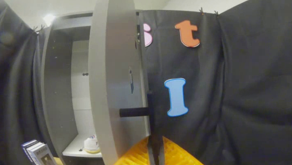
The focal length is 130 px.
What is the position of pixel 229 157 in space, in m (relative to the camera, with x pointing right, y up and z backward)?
(0.722, -0.767, -0.833)

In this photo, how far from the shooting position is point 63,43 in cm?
51.6

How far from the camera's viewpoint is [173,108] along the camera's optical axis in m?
0.98

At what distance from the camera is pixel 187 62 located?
3.347 feet

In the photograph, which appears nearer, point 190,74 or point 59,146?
point 59,146

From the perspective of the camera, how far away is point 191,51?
3.384 ft

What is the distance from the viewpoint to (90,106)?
648 mm

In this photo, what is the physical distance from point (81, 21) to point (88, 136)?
591 millimetres

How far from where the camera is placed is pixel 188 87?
1.01m

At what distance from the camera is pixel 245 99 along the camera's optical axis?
2.655ft

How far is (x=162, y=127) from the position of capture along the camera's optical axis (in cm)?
98.2

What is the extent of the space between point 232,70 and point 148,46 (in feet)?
2.43

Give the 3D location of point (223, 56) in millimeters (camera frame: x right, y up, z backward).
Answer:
(690, 273, -1033)

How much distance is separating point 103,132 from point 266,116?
103.2 centimetres

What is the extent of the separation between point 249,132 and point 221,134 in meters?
0.29

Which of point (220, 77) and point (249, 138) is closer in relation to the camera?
point (249, 138)

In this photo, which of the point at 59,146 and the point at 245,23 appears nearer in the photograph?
the point at 59,146

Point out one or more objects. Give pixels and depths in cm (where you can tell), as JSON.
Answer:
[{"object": "white shoe", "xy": [91, 143], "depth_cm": 38.4}, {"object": "grey shoe cabinet", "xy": [58, 94], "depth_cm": 46.0}, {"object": "dark bar handle", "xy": [134, 111]}]
